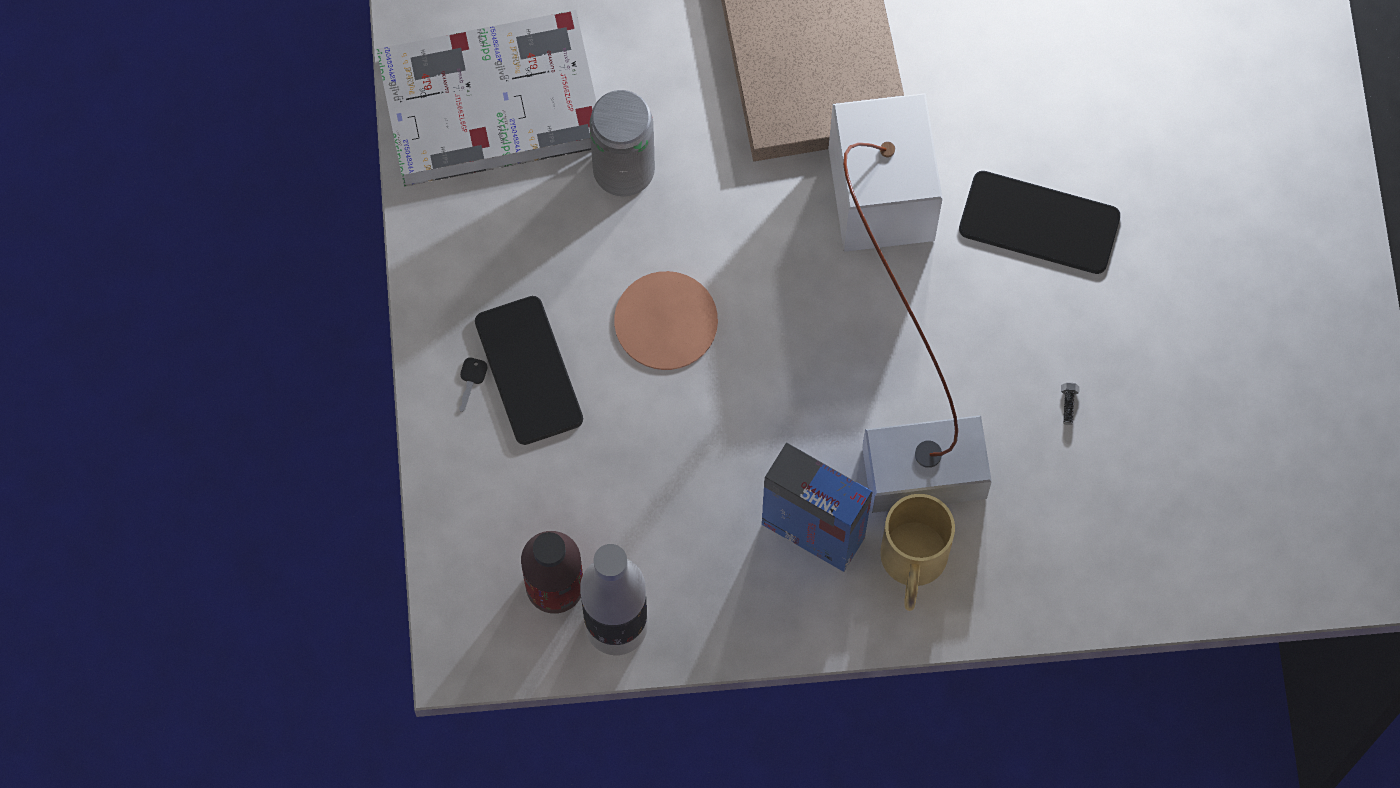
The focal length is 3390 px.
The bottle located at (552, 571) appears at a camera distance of three hundred fourteen centimetres.
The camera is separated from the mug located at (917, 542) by three hundred twenty-six centimetres.
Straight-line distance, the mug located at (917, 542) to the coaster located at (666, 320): thirty-three centimetres.
